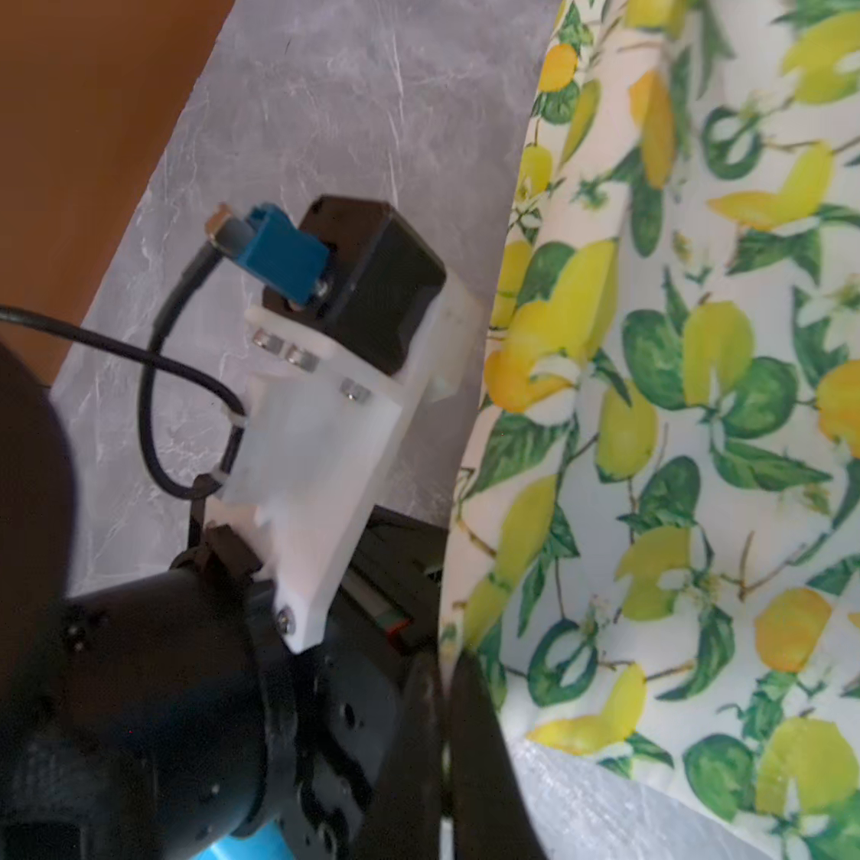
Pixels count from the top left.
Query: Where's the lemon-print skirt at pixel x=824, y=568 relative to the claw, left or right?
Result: Right
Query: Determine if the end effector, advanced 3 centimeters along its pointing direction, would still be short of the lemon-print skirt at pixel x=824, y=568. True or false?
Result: True
